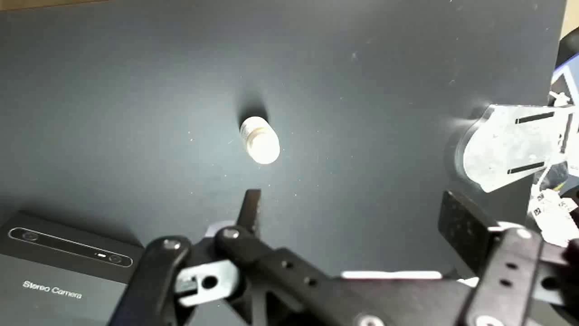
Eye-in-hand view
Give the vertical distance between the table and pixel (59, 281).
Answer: 91 millimetres
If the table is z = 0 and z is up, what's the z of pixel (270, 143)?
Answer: 112 millimetres
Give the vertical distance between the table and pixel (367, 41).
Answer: 0 millimetres
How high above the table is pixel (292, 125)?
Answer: 0 millimetres
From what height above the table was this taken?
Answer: 544 millimetres
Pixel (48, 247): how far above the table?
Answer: 59 millimetres
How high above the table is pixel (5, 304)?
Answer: 85 millimetres
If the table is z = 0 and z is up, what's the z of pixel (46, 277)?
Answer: 90 millimetres
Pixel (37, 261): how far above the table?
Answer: 88 millimetres
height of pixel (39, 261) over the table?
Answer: 88 millimetres
